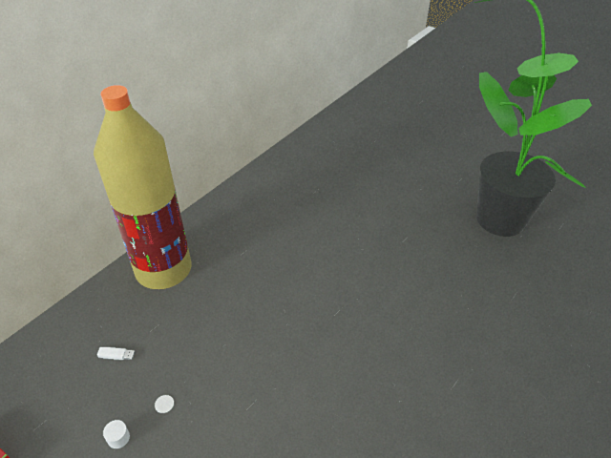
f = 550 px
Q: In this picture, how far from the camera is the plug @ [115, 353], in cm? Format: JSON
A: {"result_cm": 73.3}
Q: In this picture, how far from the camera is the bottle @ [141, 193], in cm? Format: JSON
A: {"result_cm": 68.7}
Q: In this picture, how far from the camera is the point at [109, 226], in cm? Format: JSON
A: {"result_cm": 125.4}
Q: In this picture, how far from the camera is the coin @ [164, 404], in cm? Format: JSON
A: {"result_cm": 69.1}
